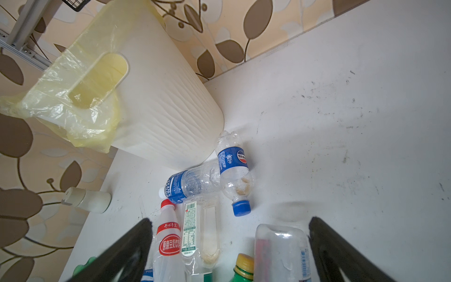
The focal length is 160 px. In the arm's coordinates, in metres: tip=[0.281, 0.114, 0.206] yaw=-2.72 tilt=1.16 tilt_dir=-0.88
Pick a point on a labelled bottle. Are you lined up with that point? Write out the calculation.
Labelled bottle: at (198, 180)
Going straight down, the gripper lands at: (289, 245)
Error right in the picture: about -0.152 m
Error up in the picture: about 0.103 m
Picture right, in the arm's axes = (cos(yaw), sin(yaw)) = (cos(-2.72), sin(-2.72)) = (-0.912, -0.409)
Picture up, in the arm's axes = (-sin(yaw), cos(yaw)) = (0.409, -0.912)
Move = error right * picture right + error up * picture up = -0.152 * (-0.912, -0.409) + 0.103 * (0.409, -0.912) = (0.181, -0.032) m
Target = tip + move = (0.281, 0.114) + (0.181, -0.032) = (0.462, 0.082) m
Distance to move = sqrt(0.181^2 + (-0.032)^2) = 0.184 m
Lined up (within 0.02 m)? 0.184 >= 0.02, so no
